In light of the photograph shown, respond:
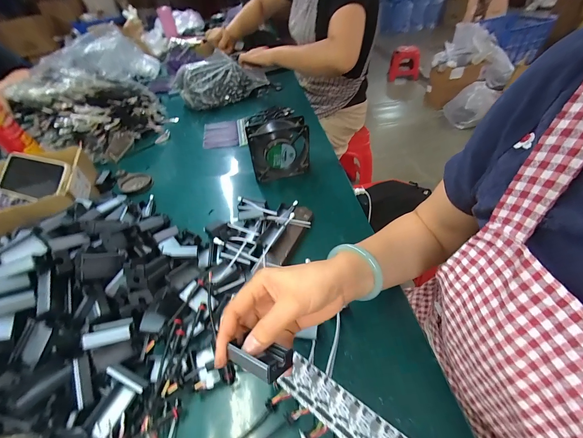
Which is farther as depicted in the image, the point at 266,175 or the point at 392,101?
the point at 392,101

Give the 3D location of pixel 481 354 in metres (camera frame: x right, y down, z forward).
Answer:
(0.156, 0.111, 0.221)

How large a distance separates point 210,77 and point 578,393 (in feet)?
3.32

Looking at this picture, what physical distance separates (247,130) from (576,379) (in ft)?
1.71

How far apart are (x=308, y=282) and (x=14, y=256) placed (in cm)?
34.3

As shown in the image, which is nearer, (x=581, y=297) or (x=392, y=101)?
(x=581, y=297)

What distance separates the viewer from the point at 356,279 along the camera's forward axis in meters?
0.28

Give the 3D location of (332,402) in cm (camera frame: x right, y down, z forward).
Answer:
(4.6, 20.2, 29.7)

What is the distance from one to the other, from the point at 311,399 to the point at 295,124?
1.455 ft

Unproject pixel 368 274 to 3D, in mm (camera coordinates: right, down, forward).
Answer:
(83, 61, 293)

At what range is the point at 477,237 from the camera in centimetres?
22.2

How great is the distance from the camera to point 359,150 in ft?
4.19

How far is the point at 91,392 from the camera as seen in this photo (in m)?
0.30

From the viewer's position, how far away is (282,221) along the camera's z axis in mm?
483

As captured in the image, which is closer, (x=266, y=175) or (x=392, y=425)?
(x=392, y=425)

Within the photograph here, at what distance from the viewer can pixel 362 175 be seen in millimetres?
1367

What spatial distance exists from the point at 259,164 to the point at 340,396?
43.9cm

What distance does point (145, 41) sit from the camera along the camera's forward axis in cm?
145.9

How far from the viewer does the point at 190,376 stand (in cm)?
31.1

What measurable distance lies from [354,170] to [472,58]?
1.30 m

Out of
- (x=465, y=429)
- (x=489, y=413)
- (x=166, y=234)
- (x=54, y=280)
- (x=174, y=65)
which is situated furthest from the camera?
(x=174, y=65)

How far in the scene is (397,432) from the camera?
27.4 cm

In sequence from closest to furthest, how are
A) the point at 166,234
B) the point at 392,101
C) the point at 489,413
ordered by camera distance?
the point at 489,413
the point at 166,234
the point at 392,101
